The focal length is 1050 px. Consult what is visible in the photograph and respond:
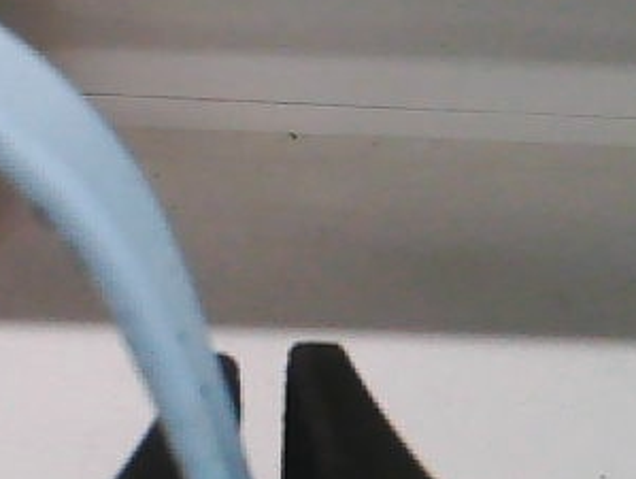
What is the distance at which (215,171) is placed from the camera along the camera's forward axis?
0.587 m

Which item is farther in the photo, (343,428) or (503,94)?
(503,94)

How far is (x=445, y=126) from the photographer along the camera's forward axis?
0.659 metres

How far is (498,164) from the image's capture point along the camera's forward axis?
0.631m

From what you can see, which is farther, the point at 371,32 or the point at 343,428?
the point at 371,32

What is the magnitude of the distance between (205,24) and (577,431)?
1.055ft

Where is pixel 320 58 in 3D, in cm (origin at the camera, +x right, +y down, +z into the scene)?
(0.2, -11.1, 63.3)

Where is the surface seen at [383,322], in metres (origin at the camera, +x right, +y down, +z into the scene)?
(0.030, 0.038, 0.487)

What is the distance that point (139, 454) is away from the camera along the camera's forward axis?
9.0 cm

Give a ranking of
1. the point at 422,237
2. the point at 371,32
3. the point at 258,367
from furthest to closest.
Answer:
the point at 371,32
the point at 422,237
the point at 258,367

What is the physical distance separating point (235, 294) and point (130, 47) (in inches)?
8.04

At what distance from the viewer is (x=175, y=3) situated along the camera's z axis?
1.996ft

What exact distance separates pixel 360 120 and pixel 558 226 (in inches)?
5.63

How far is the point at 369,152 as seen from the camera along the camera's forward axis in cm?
63.0

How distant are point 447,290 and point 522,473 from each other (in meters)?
0.120

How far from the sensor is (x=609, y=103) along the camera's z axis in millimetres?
664

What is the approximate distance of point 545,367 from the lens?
0.472 m

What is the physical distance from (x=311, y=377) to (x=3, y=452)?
31.9cm

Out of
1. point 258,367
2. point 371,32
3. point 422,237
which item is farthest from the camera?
point 371,32

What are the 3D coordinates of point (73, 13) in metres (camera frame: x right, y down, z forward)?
(-0.145, -0.134, 0.607)

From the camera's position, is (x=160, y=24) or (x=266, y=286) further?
(x=160, y=24)

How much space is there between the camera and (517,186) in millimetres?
612

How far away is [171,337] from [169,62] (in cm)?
55.7
